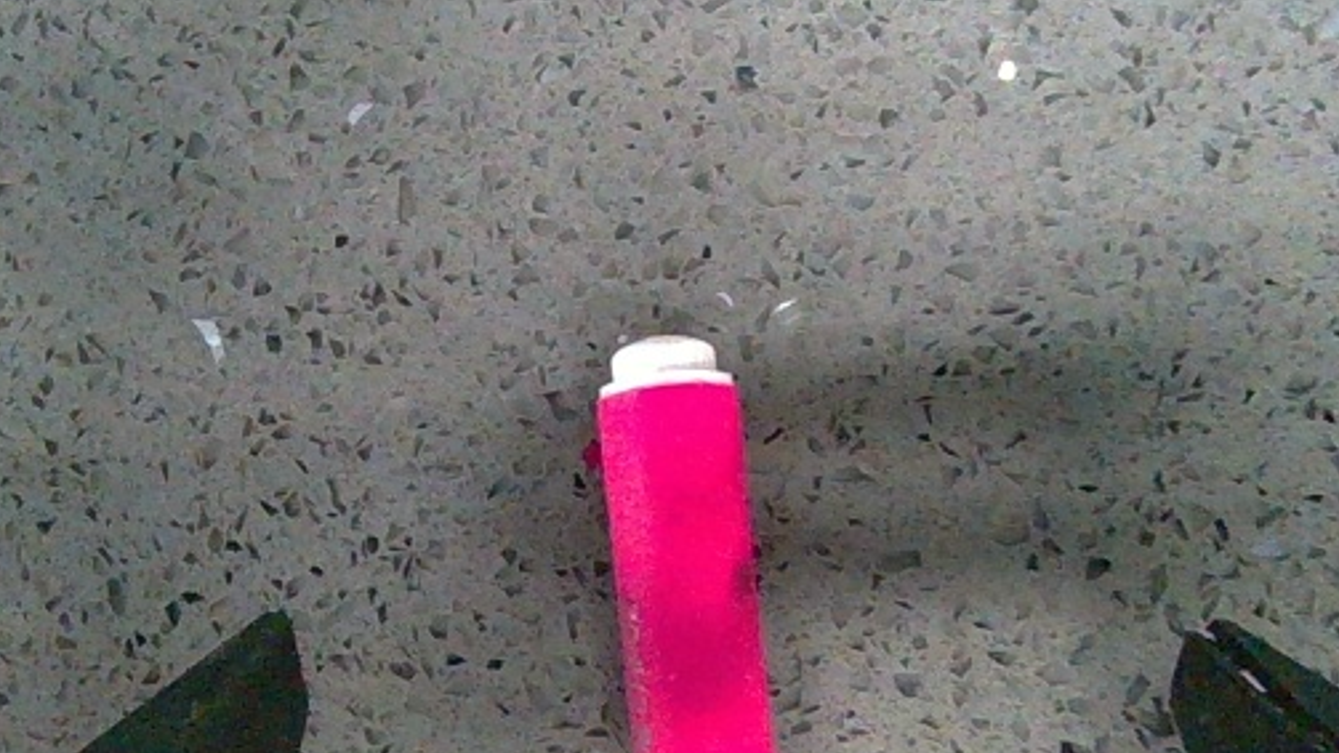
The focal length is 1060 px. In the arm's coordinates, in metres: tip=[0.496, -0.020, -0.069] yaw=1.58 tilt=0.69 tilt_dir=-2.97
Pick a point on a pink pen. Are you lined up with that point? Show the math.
Pink pen: at (701, 690)
Going straight down, the gripper lands at: (718, 645)
Error right in the image ≈ -0.001 m
Error up in the image ≈ -0.004 m
Image right, in the arm's axes = (cos(yaw), sin(yaw)) = (cos(1.58), sin(1.58)) = (-0.009, 1.000)
Image up, in the arm's axes = (-sin(yaw), cos(yaw)) = (-1.000, -0.009)
Move = error right · image right + error up · image up = -0.001 · (-0.009, 1.000) + (-0.004) · (-1.000, -0.009) = (0.004, -0.001) m
Goal = tip + move = (0.496, -0.020) + (0.004, -0.001) = (0.500, -0.021) m
Length of the move = √(0.004² + (-0.001)²) = 0.004 m
Lined up (within 0.02 m)? 0.004 < 0.02, so yes
